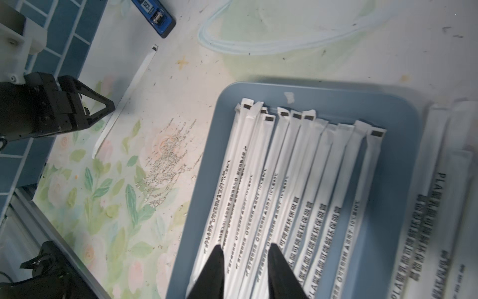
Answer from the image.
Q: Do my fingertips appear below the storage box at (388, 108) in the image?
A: Yes.
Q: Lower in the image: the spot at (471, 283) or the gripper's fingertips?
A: In the image, the spot at (471, 283) appears lower than the gripper's fingertips.
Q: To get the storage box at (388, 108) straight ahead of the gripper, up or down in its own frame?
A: To aim directly at the storage box at (388, 108), the end effector must shift, in its own frame, up.
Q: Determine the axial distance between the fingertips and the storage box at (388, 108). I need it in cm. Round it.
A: 10cm from the fingertips.
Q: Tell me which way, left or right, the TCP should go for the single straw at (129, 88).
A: Left, that's it.
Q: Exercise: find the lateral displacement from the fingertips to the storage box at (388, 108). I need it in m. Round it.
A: 0.14m right to line up with the storage box at (388, 108).
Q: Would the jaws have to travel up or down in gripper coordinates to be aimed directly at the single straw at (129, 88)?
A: In the tool frame, the vertical direction toward the single straw at (129, 88) is up.
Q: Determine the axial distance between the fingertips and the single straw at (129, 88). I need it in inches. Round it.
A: Roughly 11in ahead of the tips.
